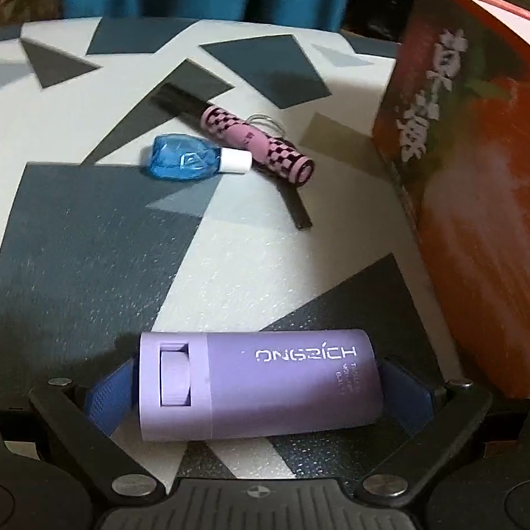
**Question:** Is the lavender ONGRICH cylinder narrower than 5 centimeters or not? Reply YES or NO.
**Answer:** YES

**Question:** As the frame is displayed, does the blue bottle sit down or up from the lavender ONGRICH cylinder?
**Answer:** up

